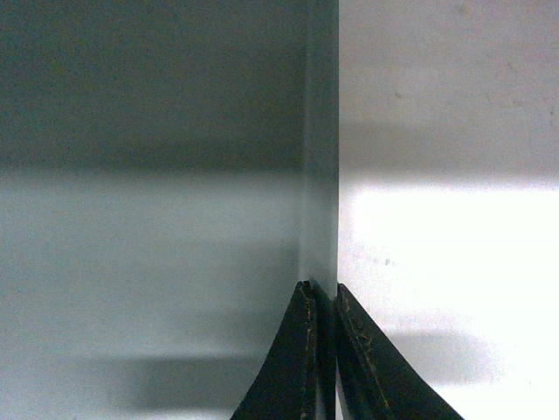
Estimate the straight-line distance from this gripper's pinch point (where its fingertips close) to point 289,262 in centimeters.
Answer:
1.3

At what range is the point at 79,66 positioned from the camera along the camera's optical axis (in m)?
0.122

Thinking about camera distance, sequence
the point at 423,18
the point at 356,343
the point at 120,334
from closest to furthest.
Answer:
the point at 356,343 < the point at 120,334 < the point at 423,18

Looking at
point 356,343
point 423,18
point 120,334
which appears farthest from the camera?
point 423,18

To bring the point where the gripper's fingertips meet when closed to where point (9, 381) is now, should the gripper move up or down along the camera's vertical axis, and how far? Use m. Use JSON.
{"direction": "down", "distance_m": 0.024}

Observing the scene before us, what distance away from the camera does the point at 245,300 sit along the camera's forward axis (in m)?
0.103

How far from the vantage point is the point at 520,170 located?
0.387ft

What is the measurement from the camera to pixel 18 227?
109mm

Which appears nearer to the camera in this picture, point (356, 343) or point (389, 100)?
point (356, 343)

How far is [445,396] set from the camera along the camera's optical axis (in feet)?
0.335

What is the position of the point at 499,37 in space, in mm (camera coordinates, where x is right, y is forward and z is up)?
(78, 128, 66)

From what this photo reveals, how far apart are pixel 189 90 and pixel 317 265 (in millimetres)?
72

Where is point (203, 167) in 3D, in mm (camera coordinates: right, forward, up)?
(-27, 111, 16)

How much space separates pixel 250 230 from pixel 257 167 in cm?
2.0

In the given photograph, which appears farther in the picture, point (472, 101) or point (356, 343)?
point (472, 101)

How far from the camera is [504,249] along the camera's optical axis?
11.1 centimetres

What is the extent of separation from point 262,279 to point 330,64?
3.01 inches

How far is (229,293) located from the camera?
0.103 m

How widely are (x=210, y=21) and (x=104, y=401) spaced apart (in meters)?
0.126

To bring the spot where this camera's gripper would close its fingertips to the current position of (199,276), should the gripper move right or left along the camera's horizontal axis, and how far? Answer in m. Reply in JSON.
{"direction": "left", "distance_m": 0.035}

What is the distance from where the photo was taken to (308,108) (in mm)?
115

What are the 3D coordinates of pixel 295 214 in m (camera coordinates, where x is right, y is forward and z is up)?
(0.003, 0.108, 0.001)

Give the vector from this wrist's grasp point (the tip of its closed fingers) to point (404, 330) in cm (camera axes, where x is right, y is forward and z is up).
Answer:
(2.7, 0.4, -1.2)

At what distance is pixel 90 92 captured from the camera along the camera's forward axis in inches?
4.73

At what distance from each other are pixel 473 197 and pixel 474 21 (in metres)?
0.068
